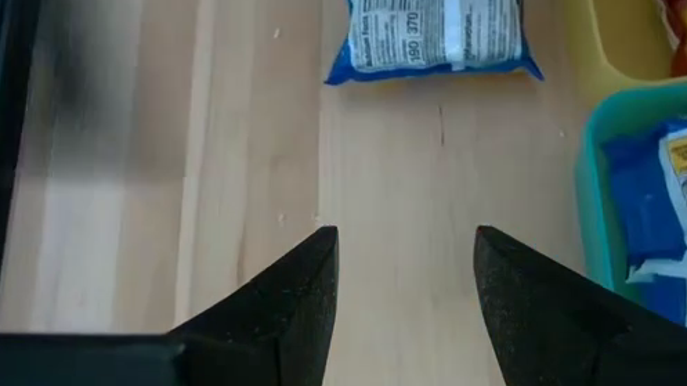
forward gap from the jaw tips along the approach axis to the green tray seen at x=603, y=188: 0.081 meters
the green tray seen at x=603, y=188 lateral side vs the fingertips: right
